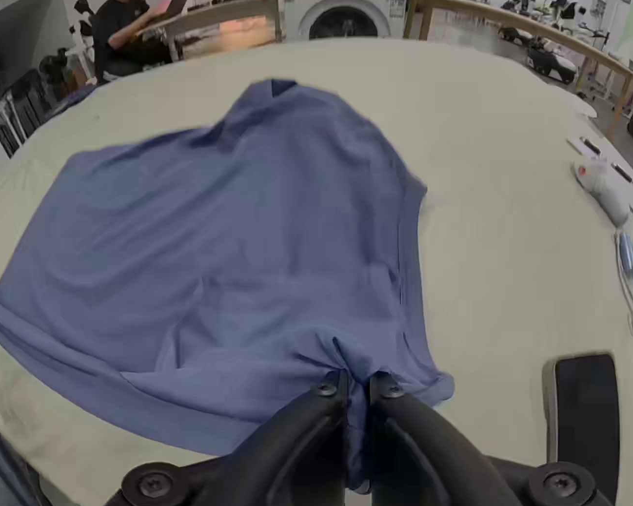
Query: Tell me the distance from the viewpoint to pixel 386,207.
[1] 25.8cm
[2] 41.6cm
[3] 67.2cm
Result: 1
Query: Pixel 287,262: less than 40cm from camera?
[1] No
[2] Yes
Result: 2
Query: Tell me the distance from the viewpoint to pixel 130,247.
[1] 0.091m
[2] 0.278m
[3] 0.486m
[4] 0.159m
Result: 2
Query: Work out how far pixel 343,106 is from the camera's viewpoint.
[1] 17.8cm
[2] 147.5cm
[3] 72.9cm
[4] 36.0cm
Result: 4
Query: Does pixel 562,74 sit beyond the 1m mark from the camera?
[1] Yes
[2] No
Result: 1
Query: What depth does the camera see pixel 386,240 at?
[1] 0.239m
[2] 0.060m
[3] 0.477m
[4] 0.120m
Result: 1
